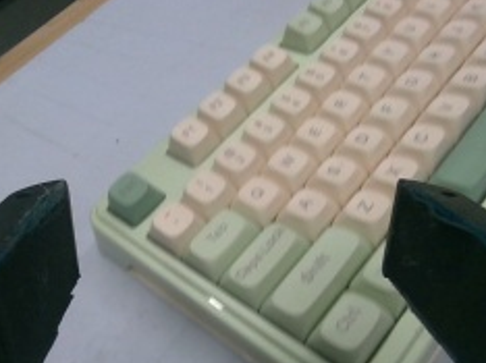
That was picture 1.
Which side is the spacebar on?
right

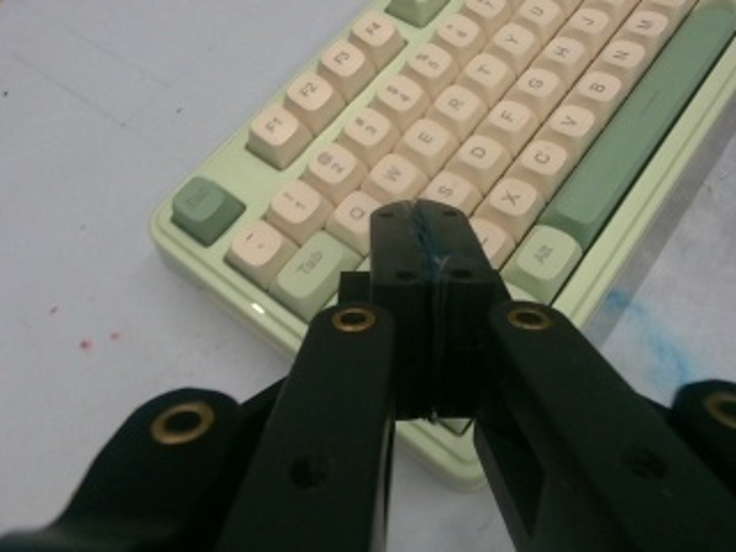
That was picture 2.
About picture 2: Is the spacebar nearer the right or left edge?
right

